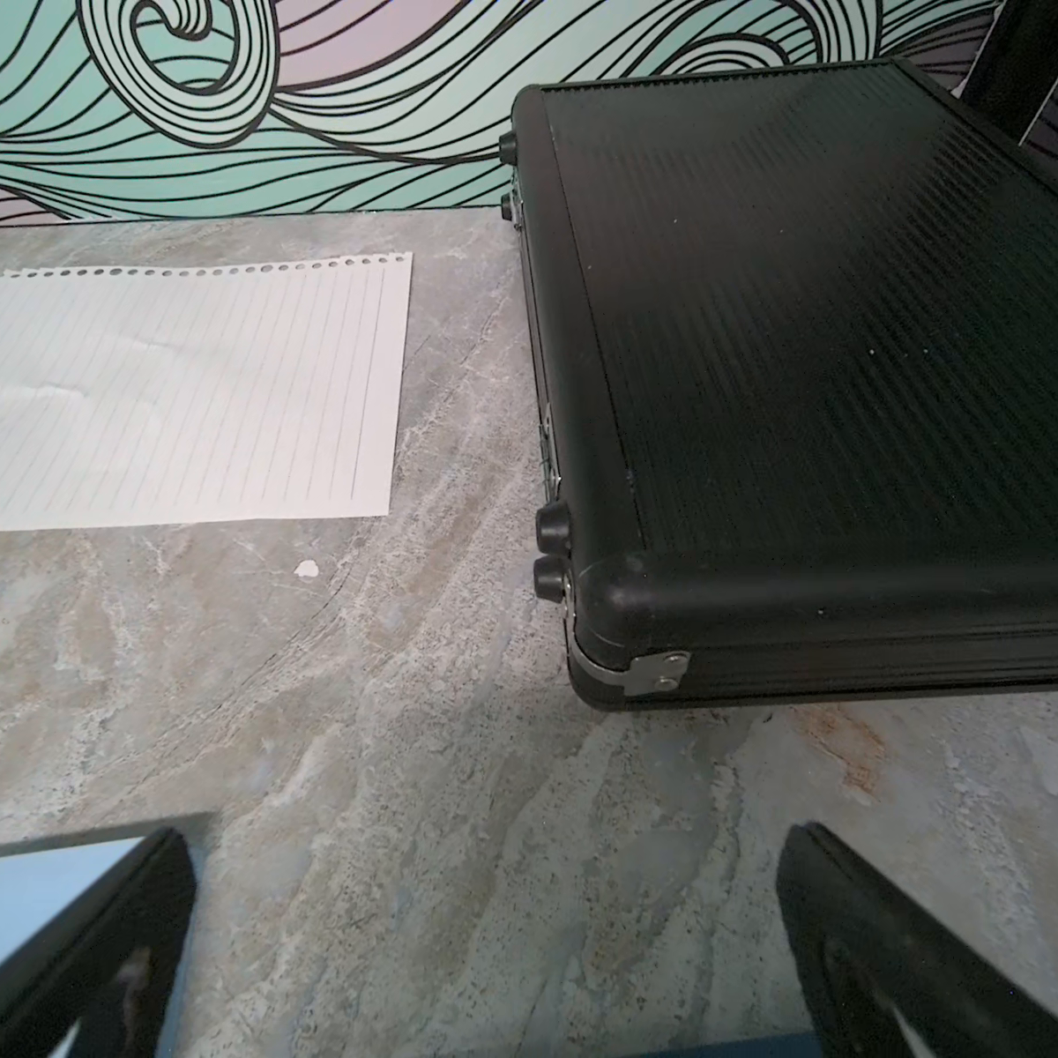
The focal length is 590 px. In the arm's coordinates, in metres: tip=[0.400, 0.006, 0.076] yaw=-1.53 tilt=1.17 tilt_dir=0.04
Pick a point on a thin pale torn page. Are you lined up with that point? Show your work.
Thin pale torn page: pixel (88, 394)
Going straight down, the gripper lands at: (470, 935)
Offset right in the image ≈ -0.175 m
Offset up in the image ≈ 0.193 m
Image right, in the arm's axes = (cos(yaw), sin(yaw)) = (cos(-1.53), sin(-1.53)) = (0.041, -0.999)
Image up, in the arm's axes = (-sin(yaw), cos(yaw)) = (0.999, 0.041)
Move = offset right · image right + offset up · image up = -0.175 · (0.041, -0.999) + 0.193 · (0.999, 0.041) = (0.186, 0.183) m
Goal = tip + move = (0.400, 0.006) + (0.186, 0.183) = (0.586, 0.189) m
Distance to move = √(0.186² + 0.183²) = 0.261 m
Lined up (within 0.02 m)? 0.261 ≥ 0.02, so no
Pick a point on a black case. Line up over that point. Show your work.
Black case: pixel (923, 450)
Going straight down, the gripper lands at: (470, 935)
Offset right in the image ≈ 0.119 m
Offset up in the image ≈ 0.092 m
Image right, in the arm's axes = (cos(yaw), sin(yaw)) = (cos(-1.53), sin(-1.53)) = (0.041, -0.999)
Image up, in the arm's axes = (-sin(yaw), cos(yaw)) = (0.999, 0.041)
Move = offset right · image right + offset up · image up = 0.119 · (0.041, -0.999) + 0.092 · (0.999, 0.041) = (0.097, -0.115) m
Goal = tip + move = (0.400, 0.006) + (0.097, -0.115) = (0.497, -0.109) m
Distance to move = √(0.097² + (-0.115)²) = 0.150 m
Lined up already (within 0.02 m)? 0.150 ≥ 0.02, so no
